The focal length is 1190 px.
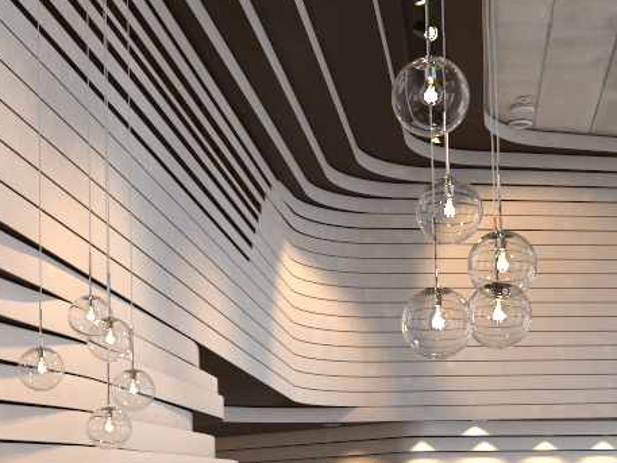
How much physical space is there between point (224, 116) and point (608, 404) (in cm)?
646

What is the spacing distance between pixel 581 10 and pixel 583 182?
3.98m

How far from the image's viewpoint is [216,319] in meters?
9.50

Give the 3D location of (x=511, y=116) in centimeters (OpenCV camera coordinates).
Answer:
(235, -132, 1405)

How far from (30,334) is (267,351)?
5965mm

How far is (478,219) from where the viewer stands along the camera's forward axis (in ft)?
9.87

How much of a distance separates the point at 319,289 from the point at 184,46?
5306mm

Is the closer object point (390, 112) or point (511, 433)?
point (390, 112)

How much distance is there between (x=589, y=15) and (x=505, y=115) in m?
2.77

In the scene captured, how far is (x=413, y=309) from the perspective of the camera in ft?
8.91

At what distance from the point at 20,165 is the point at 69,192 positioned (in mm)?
644

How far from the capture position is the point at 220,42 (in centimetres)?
985

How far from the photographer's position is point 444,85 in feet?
8.43

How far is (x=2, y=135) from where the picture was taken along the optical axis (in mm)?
5441

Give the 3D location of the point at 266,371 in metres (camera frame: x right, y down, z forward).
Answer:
(-0.41, 1.36, 11.59)

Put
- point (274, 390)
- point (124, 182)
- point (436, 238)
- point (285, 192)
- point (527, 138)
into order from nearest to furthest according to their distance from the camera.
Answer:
point (436, 238) < point (124, 182) < point (274, 390) < point (285, 192) < point (527, 138)

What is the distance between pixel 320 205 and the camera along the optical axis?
1425cm

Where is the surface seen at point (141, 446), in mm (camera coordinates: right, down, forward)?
(-970, 1235, 6878)

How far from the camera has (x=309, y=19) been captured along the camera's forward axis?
10.5 m

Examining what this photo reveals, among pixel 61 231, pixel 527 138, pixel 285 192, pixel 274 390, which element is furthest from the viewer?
pixel 527 138

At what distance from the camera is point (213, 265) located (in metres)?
9.55

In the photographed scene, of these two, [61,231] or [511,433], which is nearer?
[61,231]
